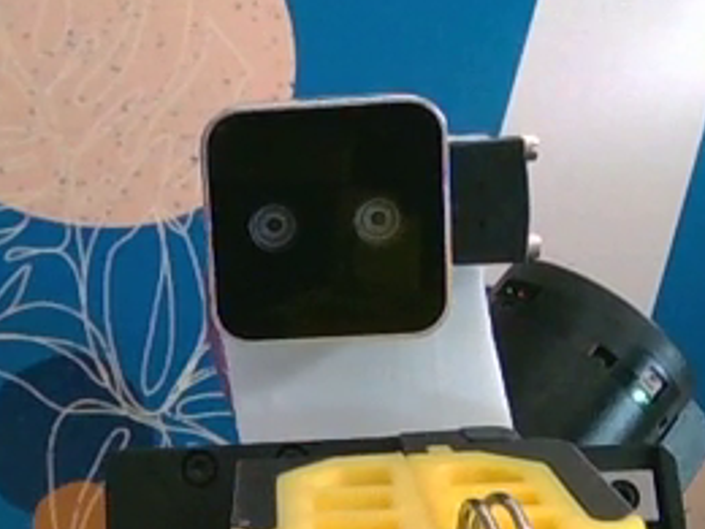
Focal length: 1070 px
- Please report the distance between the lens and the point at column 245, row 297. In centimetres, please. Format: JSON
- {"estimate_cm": 18.6}
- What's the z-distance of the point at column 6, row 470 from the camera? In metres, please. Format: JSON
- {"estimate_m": 0.659}
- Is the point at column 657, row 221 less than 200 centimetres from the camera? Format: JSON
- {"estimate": true}
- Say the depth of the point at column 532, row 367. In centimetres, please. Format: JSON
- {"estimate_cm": 26.9}
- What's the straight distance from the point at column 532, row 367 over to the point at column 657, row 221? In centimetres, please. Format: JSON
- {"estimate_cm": 46.8}
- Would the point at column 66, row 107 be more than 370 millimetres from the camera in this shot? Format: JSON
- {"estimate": true}
